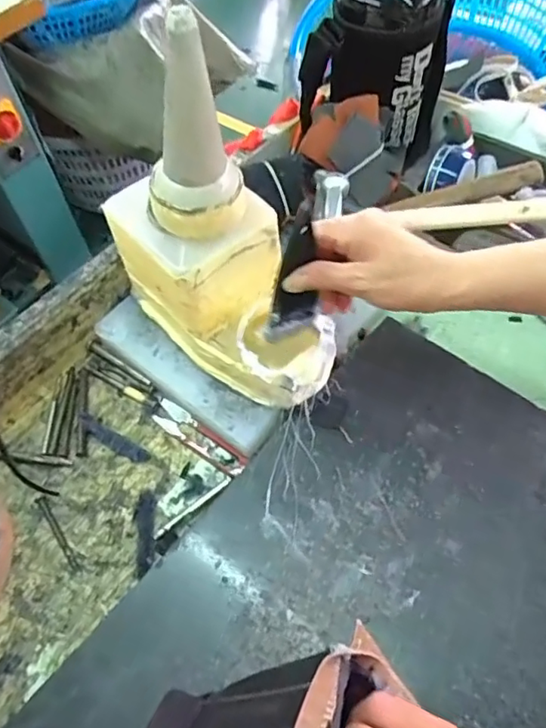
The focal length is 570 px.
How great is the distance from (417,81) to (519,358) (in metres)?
0.300

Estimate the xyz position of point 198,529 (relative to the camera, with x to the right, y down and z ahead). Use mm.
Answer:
(-59, 132, 457)

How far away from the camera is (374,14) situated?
21.59 inches

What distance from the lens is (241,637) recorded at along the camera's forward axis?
15.99 inches

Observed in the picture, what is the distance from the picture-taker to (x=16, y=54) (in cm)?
119.6

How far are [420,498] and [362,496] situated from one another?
0.148 ft

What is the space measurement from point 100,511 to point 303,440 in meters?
0.184

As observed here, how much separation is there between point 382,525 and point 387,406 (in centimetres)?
10.7

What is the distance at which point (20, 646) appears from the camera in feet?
1.437

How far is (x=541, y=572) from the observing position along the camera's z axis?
41.5cm

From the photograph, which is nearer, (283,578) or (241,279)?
(283,578)

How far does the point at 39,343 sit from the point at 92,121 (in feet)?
3.222

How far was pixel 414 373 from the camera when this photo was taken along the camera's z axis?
51.7 cm

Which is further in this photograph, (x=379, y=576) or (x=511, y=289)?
(x=379, y=576)

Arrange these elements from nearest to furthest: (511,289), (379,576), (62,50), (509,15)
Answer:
1. (511,289)
2. (379,576)
3. (509,15)
4. (62,50)

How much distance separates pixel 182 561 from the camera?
17.50 inches

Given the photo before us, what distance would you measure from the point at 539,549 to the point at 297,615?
0.605ft

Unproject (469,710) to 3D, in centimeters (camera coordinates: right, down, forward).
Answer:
(12.8, 22.6, 37.6)

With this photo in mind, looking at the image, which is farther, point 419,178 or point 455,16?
point 455,16

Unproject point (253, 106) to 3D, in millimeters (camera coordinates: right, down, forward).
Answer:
(-70, -917, 2039)

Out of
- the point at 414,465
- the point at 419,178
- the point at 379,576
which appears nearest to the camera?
the point at 379,576

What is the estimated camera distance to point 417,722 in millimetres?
322

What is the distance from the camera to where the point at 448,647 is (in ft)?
1.295
